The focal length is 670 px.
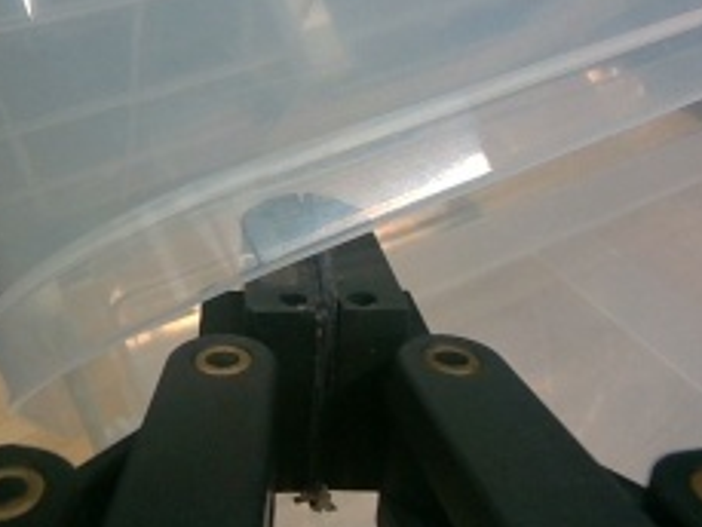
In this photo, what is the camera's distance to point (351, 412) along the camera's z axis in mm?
86

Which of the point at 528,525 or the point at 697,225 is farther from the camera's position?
the point at 697,225

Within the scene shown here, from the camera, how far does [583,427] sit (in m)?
0.367

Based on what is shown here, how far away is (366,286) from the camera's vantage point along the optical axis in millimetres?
89

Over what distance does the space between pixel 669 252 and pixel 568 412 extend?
155 millimetres

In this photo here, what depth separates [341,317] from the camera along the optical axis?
8.4cm

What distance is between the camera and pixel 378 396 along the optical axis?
0.086 meters

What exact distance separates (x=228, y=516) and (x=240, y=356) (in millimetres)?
24

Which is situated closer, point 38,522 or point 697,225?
point 38,522

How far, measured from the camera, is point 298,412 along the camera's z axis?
8.6 cm

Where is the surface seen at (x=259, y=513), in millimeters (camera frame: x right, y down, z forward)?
(-8, 20, 54)

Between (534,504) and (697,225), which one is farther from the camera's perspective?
(697,225)

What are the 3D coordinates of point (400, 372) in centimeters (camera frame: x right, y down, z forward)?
(0.5, 1.2, 7.6)

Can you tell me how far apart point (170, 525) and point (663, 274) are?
449 mm

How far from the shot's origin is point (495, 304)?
41.8 cm

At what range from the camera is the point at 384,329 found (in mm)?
84

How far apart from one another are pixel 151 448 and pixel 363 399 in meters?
0.033

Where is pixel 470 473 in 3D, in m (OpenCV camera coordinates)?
(0.010, 0.018, 0.061)

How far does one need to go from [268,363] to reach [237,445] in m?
0.014

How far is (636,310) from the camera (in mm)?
428
